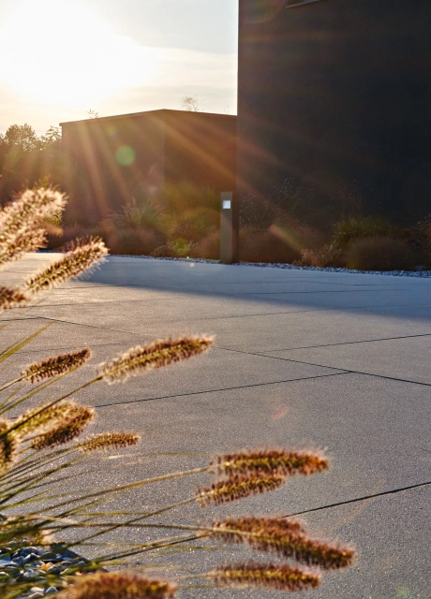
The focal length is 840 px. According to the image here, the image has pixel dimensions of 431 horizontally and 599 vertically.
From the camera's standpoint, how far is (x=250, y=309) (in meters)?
10.2

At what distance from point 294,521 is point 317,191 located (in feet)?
81.9

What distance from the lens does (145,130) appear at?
3800 cm

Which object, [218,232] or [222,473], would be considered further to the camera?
[218,232]

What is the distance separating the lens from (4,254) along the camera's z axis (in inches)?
57.1

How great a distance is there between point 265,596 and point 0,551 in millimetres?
921

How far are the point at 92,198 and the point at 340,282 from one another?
1097 inches

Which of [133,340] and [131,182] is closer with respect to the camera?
[133,340]

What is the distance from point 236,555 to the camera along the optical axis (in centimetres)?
291

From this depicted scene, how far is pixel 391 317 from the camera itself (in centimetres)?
958

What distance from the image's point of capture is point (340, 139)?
25.4 metres

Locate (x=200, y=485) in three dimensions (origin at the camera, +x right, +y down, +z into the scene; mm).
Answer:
(-67, 806, 3648)

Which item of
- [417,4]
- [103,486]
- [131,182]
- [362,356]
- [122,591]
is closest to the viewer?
[122,591]

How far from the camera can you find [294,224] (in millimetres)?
24438

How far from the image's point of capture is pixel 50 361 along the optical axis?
2.03 meters

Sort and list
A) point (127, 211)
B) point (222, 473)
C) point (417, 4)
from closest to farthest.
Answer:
point (222, 473) → point (417, 4) → point (127, 211)

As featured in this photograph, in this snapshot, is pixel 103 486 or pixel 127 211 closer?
pixel 103 486

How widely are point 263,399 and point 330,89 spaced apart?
21.7 metres

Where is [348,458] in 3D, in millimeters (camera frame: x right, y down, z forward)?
(646, 773, 4098)

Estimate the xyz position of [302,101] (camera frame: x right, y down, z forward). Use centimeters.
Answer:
(272, -622, 2641)

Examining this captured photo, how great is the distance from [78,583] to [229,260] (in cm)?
1859

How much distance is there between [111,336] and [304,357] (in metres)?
1.96

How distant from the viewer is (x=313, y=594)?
2652 mm
